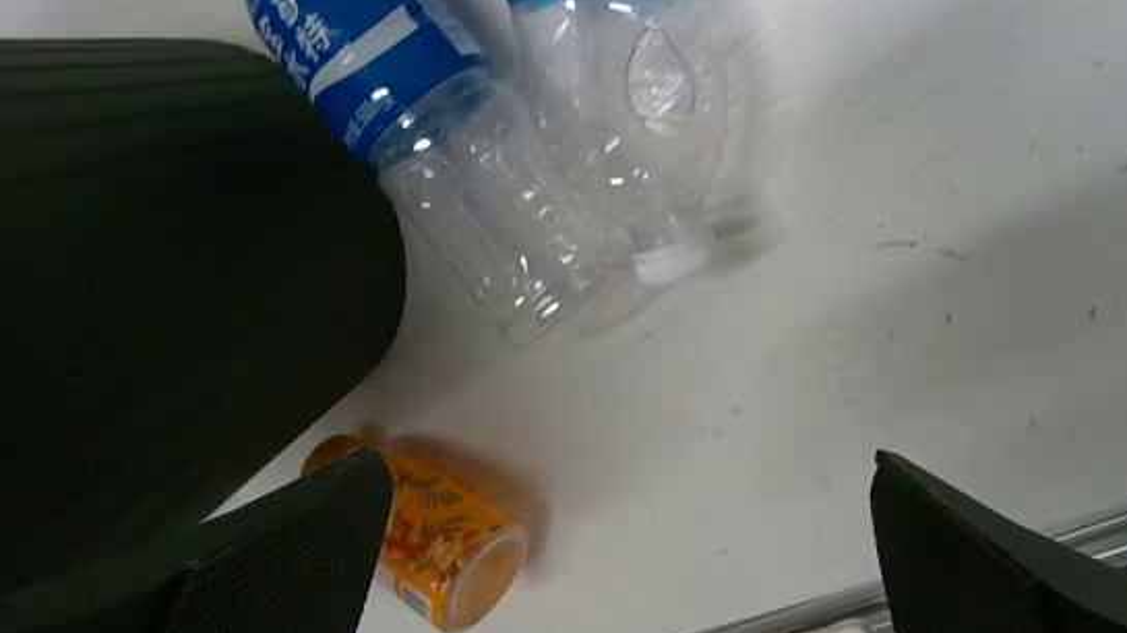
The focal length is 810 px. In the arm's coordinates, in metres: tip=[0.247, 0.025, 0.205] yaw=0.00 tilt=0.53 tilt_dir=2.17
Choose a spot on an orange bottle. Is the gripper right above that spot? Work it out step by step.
Orange bottle: pixel (451, 551)
Spot straight below the gripper: (805, 205)
Error right in the picture ~ -0.141 m
Error up in the picture ~ -0.160 m
Picture right, in the arm's axes = (cos(yaw), sin(yaw)) = (cos(0.00), sin(0.00)) = (1.000, 0.000)
Picture up, in the arm's axes = (-sin(yaw), cos(yaw)) = (0.000, 1.000)
Move = error right * picture right + error up * picture up = -0.141 * (1.000, 0.000) + (-0.160) * (0.000, 1.000) = (-0.141, -0.160) m
New position = tip + move = (0.247, 0.025) + (-0.141, -0.160) = (0.106, -0.135) m
Length of the move = sqrt((-0.141)**2 + (-0.160)**2) = 0.213 m
Lined up (within 0.02 m)? 0.213 >= 0.02, so no
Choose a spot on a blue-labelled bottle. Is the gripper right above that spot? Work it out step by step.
Blue-labelled bottle: pixel (360, 29)
Spot straight below the gripper: (805, 205)
Error right in the picture ~ -0.148 m
Error up in the picture ~ 0.064 m
Picture right, in the arm's axes = (cos(yaw), sin(yaw)) = (cos(0.00), sin(0.00)) = (1.000, 0.000)
Picture up, in the arm's axes = (-sin(yaw), cos(yaw)) = (0.000, 1.000)
Move = error right * picture right + error up * picture up = -0.148 * (1.000, 0.000) + 0.064 * (0.000, 1.000) = (-0.148, 0.064) m
New position = tip + move = (0.247, 0.025) + (-0.148, 0.064) = (0.099, 0.089) m
Length of the move = sqrt((-0.148)**2 + 0.064**2) = 0.161 m
Lined up (within 0.02 m)? 0.161 >= 0.02, so no
